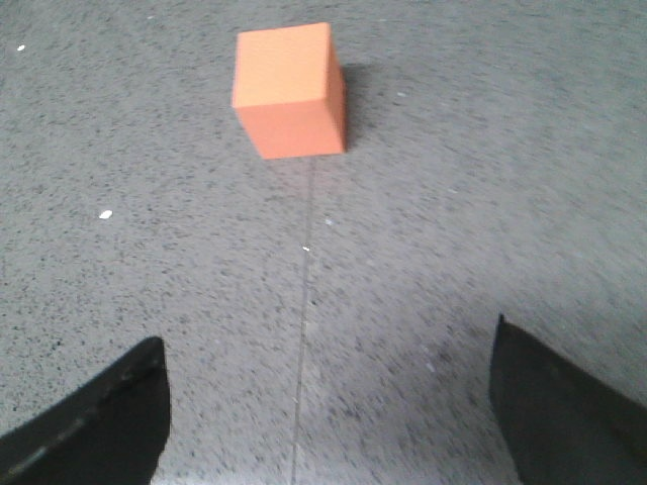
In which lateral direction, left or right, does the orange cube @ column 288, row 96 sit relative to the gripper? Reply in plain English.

My answer: left.

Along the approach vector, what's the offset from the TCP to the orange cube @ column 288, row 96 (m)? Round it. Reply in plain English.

Roughly 0.21 metres.

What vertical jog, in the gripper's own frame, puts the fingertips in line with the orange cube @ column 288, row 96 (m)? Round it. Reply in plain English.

Target offset 0.04 metres up.

